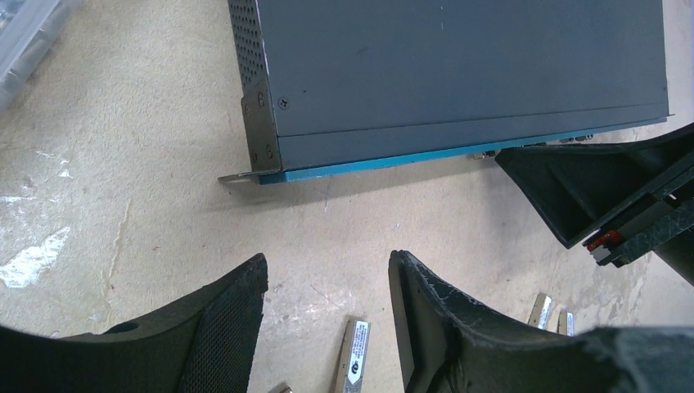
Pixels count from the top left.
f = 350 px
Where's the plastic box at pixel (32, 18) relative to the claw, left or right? Left.
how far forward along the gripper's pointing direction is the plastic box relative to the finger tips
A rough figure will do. 5 centimeters.
